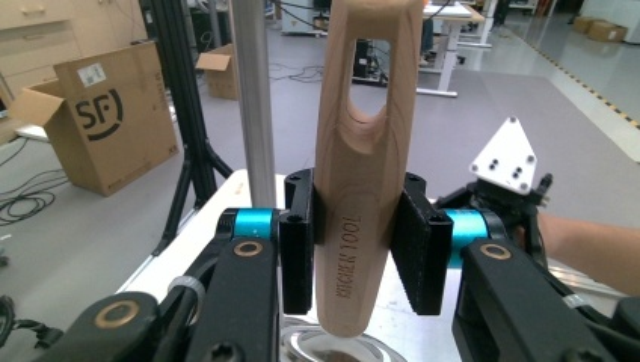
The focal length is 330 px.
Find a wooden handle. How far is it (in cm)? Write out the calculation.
Pixel: (363, 141)
Endpoints: (315, 161), (406, 170)
Size in the image = sqrt((406 - 315)^2 + (170 - 161)^2) = 91 px
Real size ≈ 2.5 cm
Distance from the camera = focal length * real size / size in the image = 330 * 2.5 / 91 = 9.1 cm
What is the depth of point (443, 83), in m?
2.92
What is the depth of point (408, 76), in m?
0.08
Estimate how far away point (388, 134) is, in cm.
8.1
